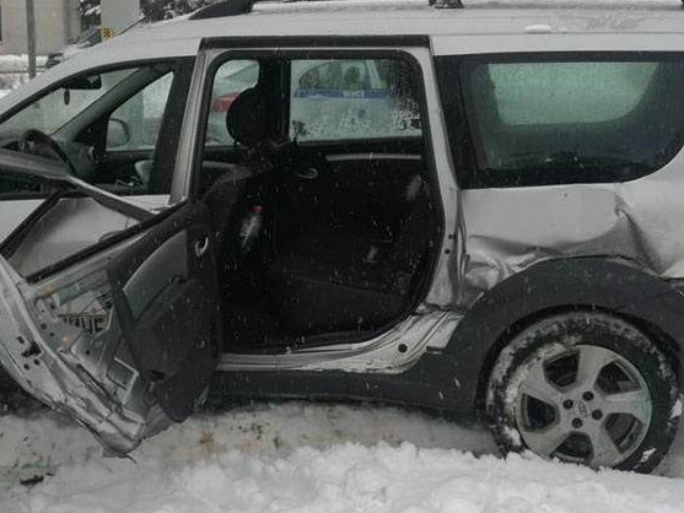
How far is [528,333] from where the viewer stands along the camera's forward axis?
458cm

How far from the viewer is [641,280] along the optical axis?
4.46 m

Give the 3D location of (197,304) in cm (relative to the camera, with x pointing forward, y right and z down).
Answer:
(453, -58, 19)

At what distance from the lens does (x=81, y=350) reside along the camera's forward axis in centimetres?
405

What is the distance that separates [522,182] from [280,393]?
1.32 meters

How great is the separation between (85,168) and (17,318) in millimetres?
1369

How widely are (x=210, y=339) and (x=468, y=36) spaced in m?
1.61

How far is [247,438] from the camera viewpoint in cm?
499

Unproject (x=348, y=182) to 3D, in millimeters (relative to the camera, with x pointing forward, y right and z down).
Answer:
(6099, 30, -392)

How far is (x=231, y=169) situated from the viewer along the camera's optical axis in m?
5.13

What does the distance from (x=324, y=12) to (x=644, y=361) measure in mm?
1957

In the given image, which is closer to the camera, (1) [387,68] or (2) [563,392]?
(2) [563,392]

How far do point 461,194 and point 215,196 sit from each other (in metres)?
1.06

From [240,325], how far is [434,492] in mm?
1275

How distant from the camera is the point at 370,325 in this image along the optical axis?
5.00 metres

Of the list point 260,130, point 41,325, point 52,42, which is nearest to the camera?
point 41,325

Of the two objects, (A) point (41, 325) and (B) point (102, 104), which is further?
(B) point (102, 104)

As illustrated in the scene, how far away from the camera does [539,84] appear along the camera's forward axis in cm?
466

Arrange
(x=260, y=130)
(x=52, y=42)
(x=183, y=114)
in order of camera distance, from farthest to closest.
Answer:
(x=52, y=42) → (x=260, y=130) → (x=183, y=114)

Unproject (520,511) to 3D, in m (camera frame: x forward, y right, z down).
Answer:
(4.13, 0.65, 0.93)

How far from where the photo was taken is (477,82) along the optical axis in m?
4.65

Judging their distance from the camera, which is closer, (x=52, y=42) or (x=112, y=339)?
(x=112, y=339)

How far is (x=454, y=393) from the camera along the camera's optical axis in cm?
467
